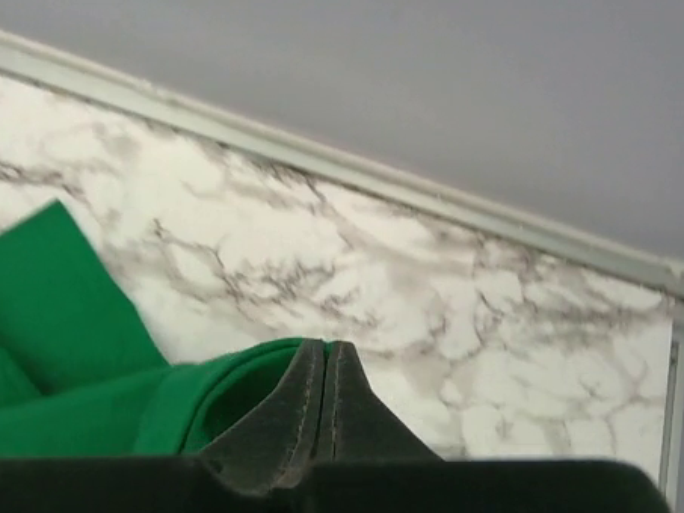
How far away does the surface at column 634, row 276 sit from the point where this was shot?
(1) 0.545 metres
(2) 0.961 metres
(1)
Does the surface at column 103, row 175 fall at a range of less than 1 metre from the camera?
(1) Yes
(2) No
(1)
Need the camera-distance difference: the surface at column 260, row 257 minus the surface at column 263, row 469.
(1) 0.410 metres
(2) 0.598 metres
(1)
